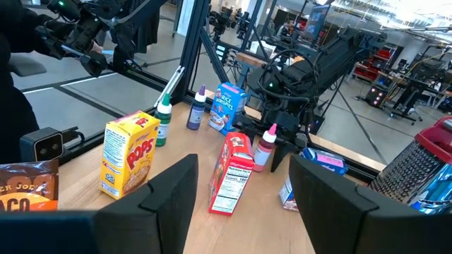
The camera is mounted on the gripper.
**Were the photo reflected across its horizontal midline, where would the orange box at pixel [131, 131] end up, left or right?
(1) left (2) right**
1

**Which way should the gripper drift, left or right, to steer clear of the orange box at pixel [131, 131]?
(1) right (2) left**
1

